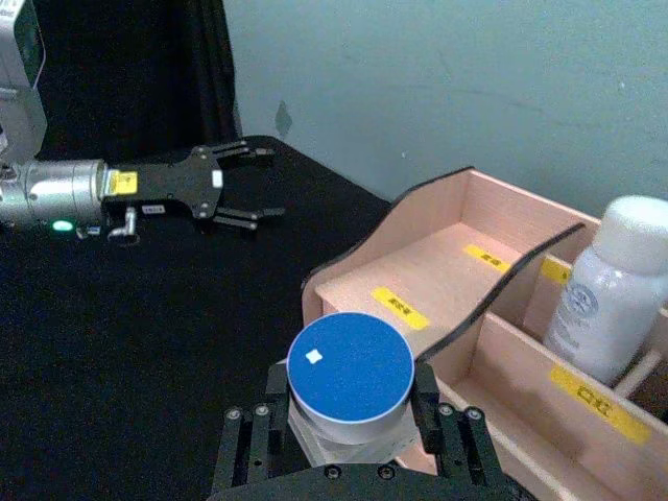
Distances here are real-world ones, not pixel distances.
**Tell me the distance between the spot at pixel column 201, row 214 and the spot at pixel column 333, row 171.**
Approximately 16.0in.

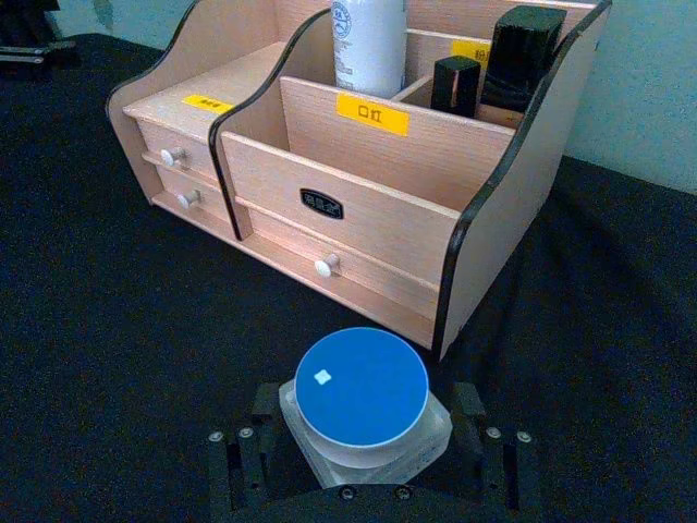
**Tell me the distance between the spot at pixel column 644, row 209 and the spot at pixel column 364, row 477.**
Approximately 11.4in.

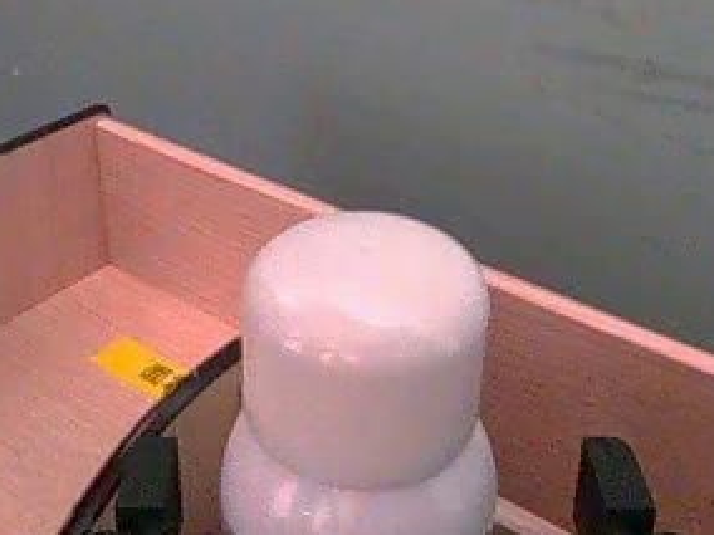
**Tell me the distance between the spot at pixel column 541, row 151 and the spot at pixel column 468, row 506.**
Approximately 7.2in.

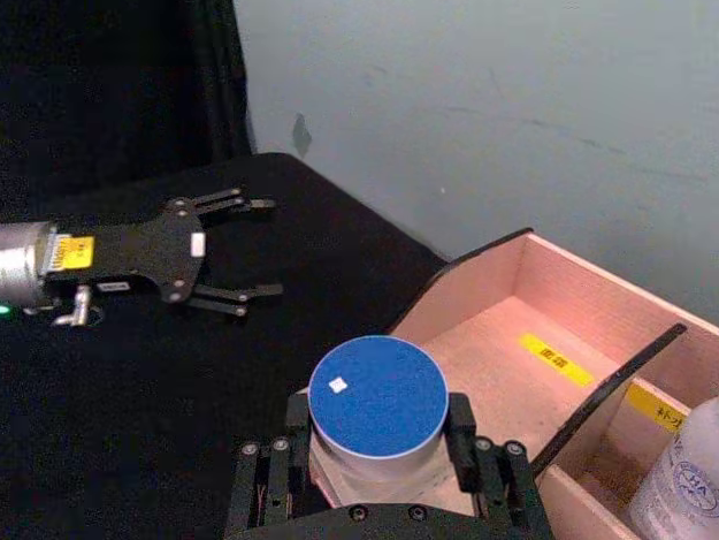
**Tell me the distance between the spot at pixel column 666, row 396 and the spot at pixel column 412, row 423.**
Approximately 5.8in.

